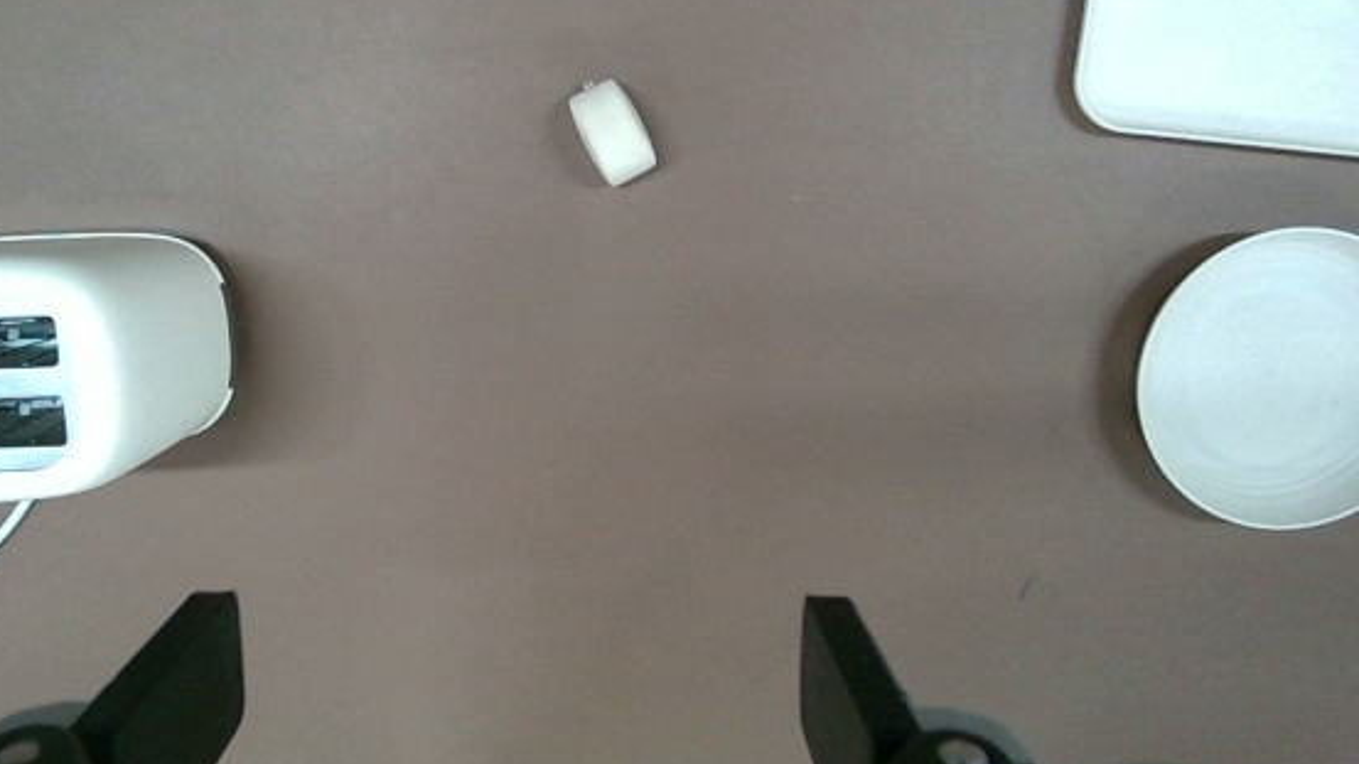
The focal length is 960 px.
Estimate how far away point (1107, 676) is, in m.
0.661
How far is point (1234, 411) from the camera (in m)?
0.632
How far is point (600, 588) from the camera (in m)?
0.656
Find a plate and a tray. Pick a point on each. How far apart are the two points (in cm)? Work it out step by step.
Plate: at (1247, 386), depth ≈ 63.0 cm
Tray: at (1220, 35), depth ≈ 60.6 cm
Offset in the image plane ≈ 23.1 cm
Depth offset = 63.0 - 60.6 = 2.4 cm
Straight-line distance = √(offset in the image plane² + depth offset²) = √(23.1² + 2.4²) = 23.2 cm
